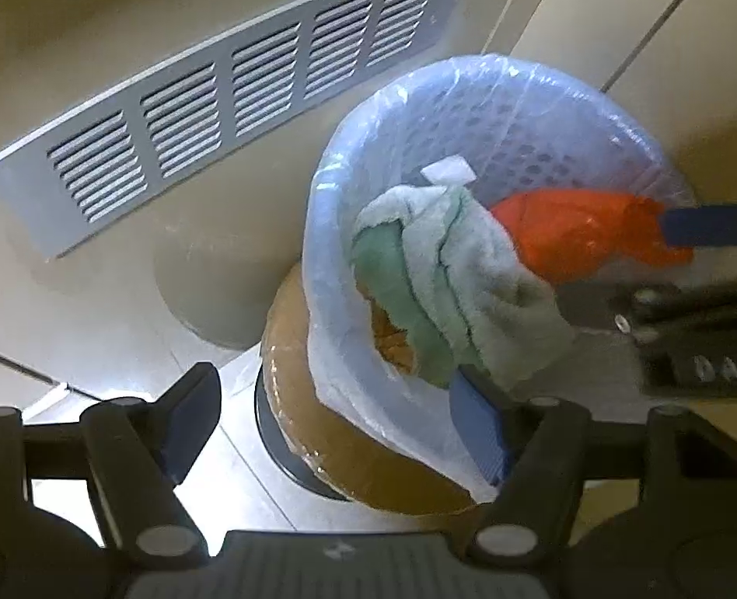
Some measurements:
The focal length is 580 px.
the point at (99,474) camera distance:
3.0 inches.
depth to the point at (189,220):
11.1 inches.
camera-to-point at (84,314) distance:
11.5 inches.
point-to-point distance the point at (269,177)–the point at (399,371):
4.8 inches.
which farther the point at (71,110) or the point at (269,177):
The point at (269,177).
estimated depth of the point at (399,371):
10.7 inches.
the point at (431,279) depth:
11.7 inches.
